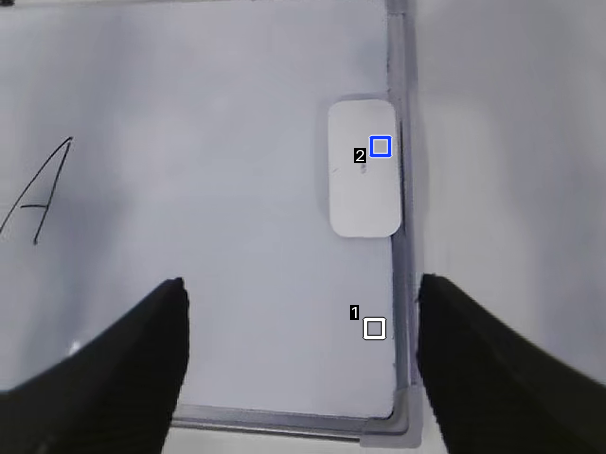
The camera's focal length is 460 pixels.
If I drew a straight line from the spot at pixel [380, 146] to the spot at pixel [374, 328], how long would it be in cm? 16.0 cm
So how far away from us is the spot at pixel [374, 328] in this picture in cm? 40.0 cm
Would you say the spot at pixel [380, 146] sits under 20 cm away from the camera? no
